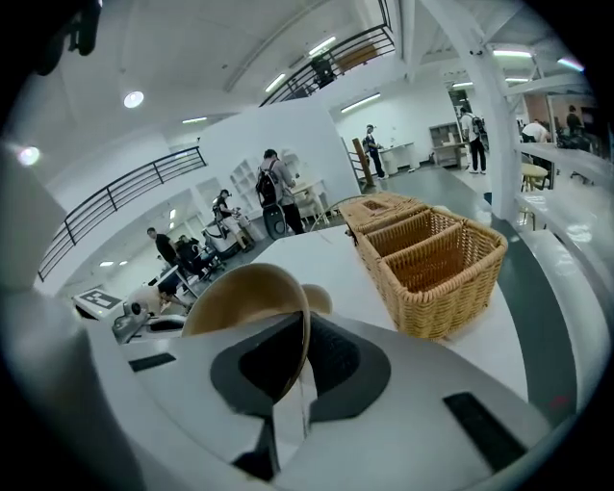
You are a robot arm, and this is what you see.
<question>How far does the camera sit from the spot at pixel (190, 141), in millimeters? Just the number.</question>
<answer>3732</answer>
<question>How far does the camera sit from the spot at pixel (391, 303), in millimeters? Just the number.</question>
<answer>149</answer>
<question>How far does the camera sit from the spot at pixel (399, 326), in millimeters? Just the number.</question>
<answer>135</answer>
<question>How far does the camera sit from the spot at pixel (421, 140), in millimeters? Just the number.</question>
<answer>2903</answer>
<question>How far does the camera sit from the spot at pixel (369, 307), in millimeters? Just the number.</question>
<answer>199</answer>
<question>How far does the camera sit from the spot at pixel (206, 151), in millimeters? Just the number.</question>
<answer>3368</answer>
